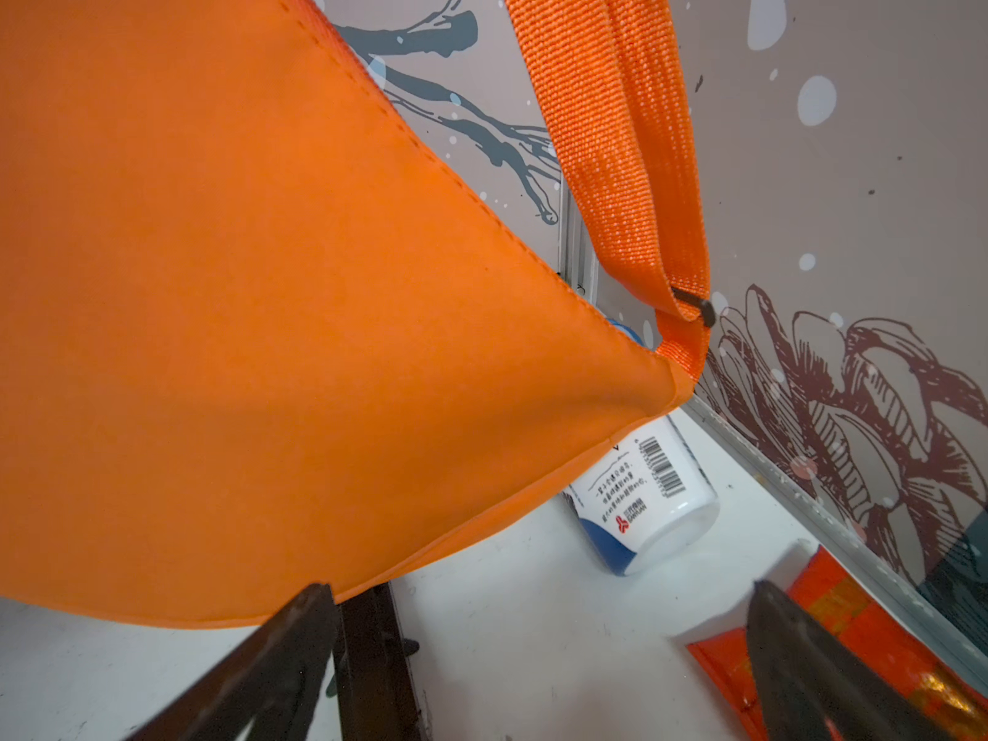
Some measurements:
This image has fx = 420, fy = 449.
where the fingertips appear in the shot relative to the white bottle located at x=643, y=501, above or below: below
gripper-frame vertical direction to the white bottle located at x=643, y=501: down
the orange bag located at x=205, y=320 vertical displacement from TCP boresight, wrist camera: up by 5.4 cm
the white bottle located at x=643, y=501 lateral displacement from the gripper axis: right by 4.7 cm
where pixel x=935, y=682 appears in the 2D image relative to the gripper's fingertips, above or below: below
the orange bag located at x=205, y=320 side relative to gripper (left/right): left
